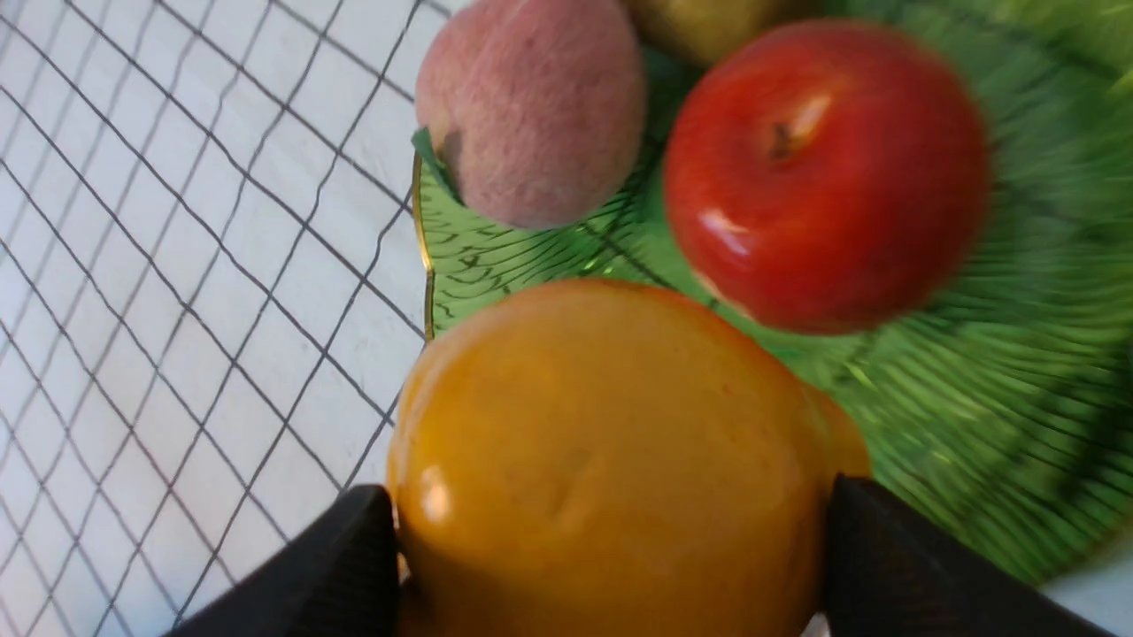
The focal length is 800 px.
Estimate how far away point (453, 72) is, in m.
0.230
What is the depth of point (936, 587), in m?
0.085
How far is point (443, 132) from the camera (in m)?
0.233
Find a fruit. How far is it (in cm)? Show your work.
Position in the image: (828, 162)
Endpoints: (748, 46), (908, 310)
Size in the image = √((908 − 748)² + (310 − 46)²) = 309 px
Actual size ≈ 7.8 cm
Distance = focal length × actual size ÷ size in the image = 800 × 7.8 ÷ 309 = 20.2 cm
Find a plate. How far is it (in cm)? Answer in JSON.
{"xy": [981, 387], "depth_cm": 21.6}
